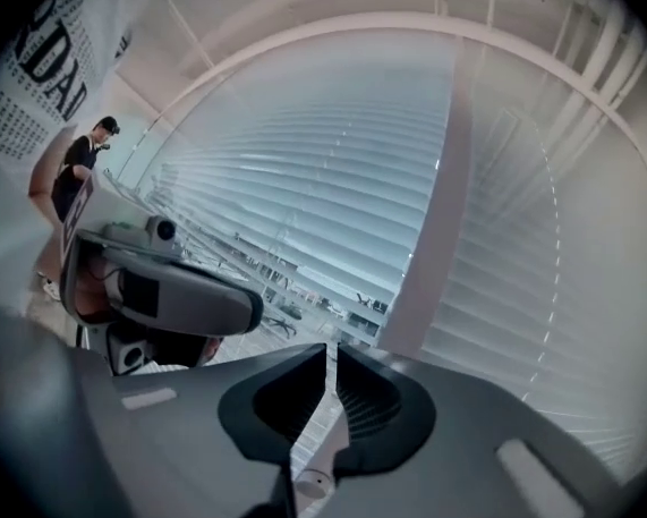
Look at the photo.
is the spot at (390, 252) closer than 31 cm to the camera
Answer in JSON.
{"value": true}
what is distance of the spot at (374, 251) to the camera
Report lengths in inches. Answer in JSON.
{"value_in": 7.6}
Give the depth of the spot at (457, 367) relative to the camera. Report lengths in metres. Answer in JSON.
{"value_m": 0.125}
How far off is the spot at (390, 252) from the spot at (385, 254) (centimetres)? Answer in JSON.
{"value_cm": 0.6}
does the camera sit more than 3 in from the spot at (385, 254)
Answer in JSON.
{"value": true}
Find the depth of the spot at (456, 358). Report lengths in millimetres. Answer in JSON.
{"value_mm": 128}
